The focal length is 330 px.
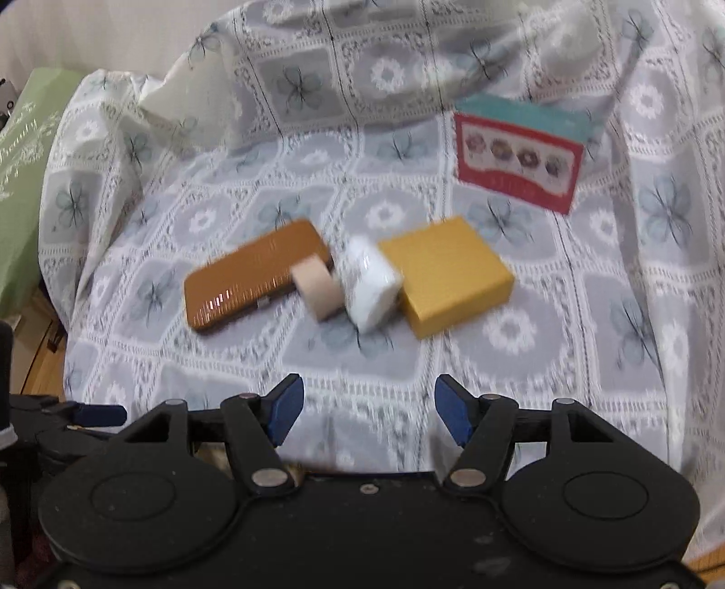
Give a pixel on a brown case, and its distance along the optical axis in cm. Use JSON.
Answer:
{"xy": [258, 277], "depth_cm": 30.1}

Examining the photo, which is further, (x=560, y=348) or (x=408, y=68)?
(x=408, y=68)

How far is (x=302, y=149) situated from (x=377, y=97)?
14.2cm

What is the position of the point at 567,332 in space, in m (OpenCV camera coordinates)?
(0.154, 0.026, 0.233)

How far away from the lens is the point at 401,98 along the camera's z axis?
0.382 meters

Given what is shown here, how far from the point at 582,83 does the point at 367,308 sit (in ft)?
1.211

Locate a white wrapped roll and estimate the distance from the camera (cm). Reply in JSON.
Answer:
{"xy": [369, 286], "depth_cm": 24.4}

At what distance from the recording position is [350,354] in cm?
25.4

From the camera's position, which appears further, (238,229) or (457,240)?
(238,229)

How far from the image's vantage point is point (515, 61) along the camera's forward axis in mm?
307

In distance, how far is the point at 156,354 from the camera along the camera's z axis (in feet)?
0.918

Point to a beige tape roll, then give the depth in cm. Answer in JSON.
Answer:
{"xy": [317, 290], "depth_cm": 25.6}

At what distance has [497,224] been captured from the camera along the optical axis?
325 mm

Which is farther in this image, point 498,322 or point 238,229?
point 238,229

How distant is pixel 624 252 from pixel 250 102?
525 millimetres

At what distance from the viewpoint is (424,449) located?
206mm

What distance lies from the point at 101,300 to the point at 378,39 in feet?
1.598

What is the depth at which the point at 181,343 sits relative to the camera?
0.286 meters

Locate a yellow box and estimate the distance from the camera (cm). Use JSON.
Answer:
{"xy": [449, 277], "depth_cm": 25.1}

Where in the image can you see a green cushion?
[23, 181]

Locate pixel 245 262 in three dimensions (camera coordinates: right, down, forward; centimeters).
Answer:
(-12.3, -3.5, 31.5)

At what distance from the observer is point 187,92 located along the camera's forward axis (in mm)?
391
